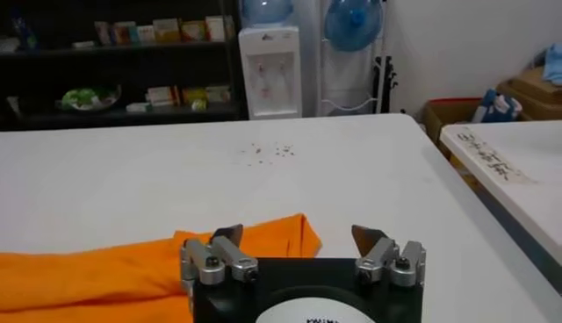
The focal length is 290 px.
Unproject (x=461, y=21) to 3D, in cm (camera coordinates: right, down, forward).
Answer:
(101.7, -82.2, 165.4)

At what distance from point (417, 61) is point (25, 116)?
2461mm

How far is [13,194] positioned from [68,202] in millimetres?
125

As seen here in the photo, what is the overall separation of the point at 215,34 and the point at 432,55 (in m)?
1.28

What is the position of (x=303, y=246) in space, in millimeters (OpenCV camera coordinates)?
(23, 101, 359)

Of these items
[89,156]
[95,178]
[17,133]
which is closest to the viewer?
[95,178]

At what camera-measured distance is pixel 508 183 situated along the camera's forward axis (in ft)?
1.21

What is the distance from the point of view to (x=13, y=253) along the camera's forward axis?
385mm

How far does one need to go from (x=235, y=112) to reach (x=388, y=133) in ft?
4.09

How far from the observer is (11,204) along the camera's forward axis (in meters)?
0.48

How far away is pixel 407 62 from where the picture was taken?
1783mm

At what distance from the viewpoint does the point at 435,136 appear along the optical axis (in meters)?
1.70

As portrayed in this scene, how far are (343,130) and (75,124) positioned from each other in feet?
6.27

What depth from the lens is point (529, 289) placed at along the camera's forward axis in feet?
0.96

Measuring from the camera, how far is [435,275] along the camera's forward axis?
0.31 m

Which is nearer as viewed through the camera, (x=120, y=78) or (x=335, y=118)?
(x=335, y=118)

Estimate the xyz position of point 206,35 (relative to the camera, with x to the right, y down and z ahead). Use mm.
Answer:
(-444, -739, 1656)

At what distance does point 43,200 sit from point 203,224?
30.3 centimetres

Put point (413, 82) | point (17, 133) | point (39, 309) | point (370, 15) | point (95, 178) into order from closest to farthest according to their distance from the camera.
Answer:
point (39, 309) → point (95, 178) → point (17, 133) → point (370, 15) → point (413, 82)

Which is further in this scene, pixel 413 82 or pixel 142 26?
pixel 413 82

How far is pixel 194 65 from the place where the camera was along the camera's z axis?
1.83 meters

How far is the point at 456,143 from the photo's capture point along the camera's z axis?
0.46 metres
